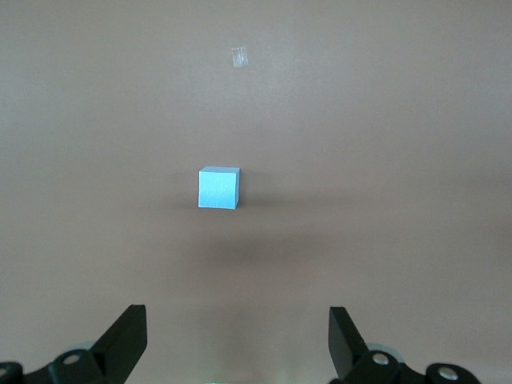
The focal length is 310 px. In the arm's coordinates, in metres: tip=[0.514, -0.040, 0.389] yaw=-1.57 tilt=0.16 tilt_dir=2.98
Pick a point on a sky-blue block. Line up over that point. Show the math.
Sky-blue block: at (218, 190)
Where the gripper would land: (258, 176)
Error right in the picture ≈ -0.061 m
Error up in the picture ≈ -0.007 m
Picture right, in the arm's axes = (cos(yaw), sin(yaw)) = (cos(-1.57), sin(-1.57)) = (0.001, -1.000)
Picture up, in the arm's axes = (-sin(yaw), cos(yaw)) = (1.000, 0.001)
Move = error right * picture right + error up * picture up = -0.061 * (0.001, -1.000) + (-0.007) * (1.000, 0.001) = (-0.007, 0.061) m
Target = tip + move = (0.514, -0.040) + (-0.007, 0.061) = (0.507, 0.021) m
Distance to move = sqrt((-0.007)^2 + 0.061^2) = 0.061 m
Lined up already (within 0.02 m)? 0.061 >= 0.02, so no
